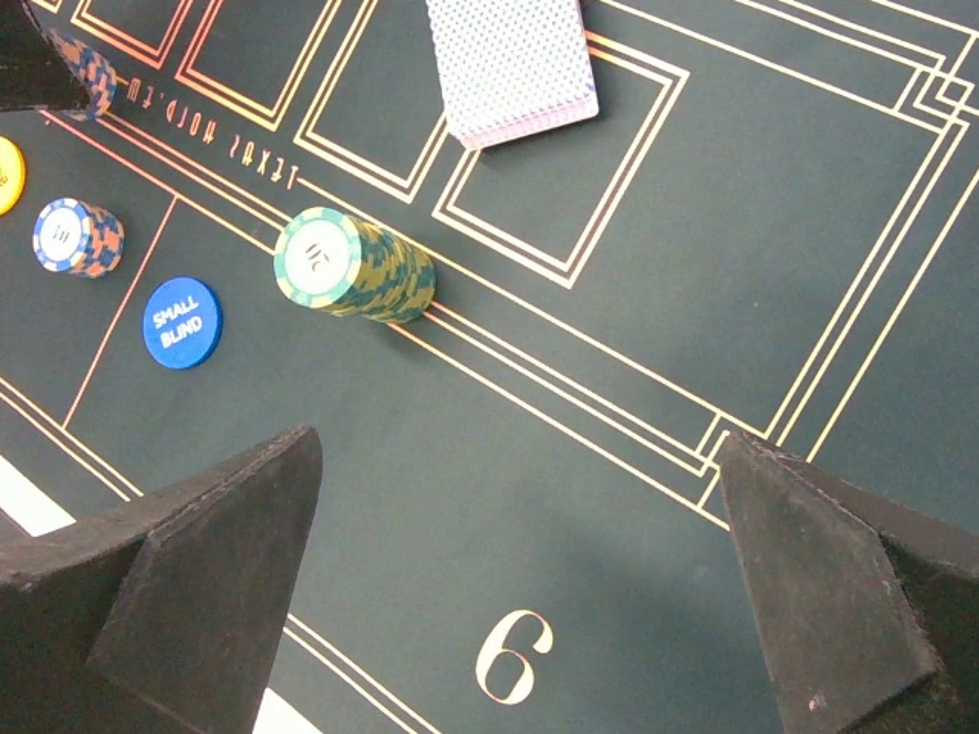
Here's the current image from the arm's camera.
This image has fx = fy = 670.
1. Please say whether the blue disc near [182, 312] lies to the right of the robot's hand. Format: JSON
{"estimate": false}
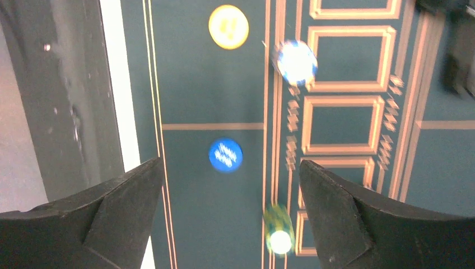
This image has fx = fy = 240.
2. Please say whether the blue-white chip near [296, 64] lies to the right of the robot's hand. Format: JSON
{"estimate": true}
